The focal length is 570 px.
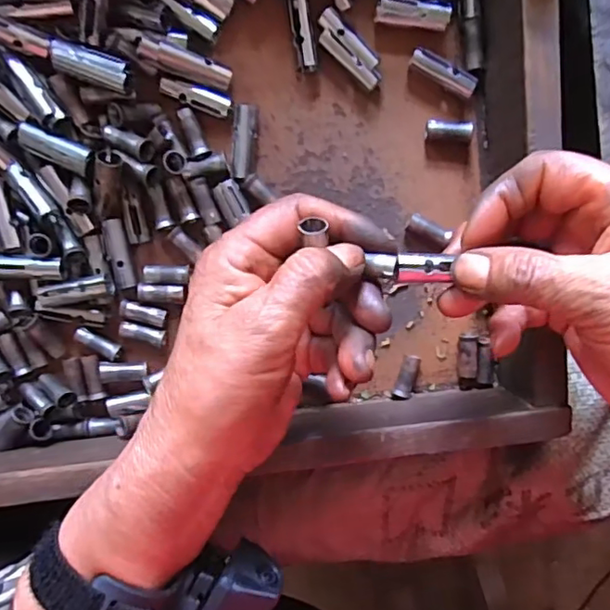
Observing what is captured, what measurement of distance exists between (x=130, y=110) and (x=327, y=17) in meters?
0.111

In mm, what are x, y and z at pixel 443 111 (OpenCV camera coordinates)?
(77, -105, 317)

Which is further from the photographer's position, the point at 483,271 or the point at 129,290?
the point at 129,290

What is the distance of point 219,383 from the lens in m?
0.207

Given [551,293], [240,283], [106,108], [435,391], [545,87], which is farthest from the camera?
[435,391]

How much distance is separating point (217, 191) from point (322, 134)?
6.5cm

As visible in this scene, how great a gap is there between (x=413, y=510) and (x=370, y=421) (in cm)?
8.5

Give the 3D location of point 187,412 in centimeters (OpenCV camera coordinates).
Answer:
(-4.3, 4.0, 21.3)

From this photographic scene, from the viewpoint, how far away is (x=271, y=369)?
0.211 m

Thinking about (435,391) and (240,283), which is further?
(435,391)

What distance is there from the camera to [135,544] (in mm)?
223

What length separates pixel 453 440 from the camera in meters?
0.278

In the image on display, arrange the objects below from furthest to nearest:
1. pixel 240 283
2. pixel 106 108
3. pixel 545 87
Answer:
pixel 106 108 > pixel 545 87 > pixel 240 283

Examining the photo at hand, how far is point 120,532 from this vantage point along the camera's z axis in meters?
0.221

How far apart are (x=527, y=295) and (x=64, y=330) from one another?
0.242 meters

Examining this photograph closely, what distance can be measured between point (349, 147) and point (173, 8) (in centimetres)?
11.0

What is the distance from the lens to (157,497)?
0.219 m

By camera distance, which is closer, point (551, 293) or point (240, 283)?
point (551, 293)

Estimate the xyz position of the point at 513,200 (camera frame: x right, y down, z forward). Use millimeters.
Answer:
(84, -41, 229)

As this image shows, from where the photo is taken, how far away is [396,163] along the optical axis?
0.320m

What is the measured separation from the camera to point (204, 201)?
12.20 inches

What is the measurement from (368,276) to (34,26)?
0.201 metres

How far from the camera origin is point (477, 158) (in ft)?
1.040
